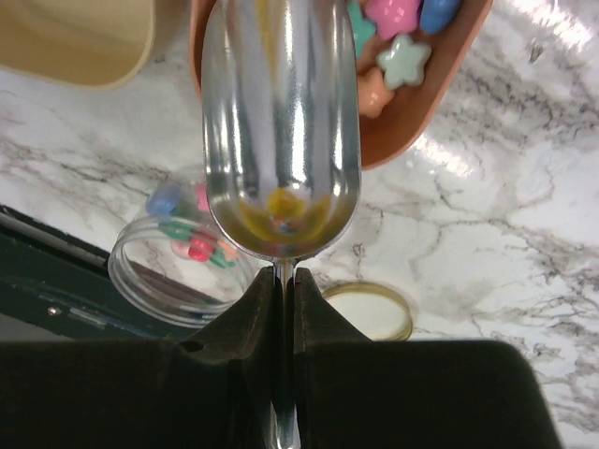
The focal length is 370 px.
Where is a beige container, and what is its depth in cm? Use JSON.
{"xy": [92, 44], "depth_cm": 18.0}
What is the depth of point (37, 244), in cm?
30.5
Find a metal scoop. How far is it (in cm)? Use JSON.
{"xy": [282, 126], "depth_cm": 13.0}
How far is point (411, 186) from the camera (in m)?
0.224
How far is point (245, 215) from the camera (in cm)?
13.4
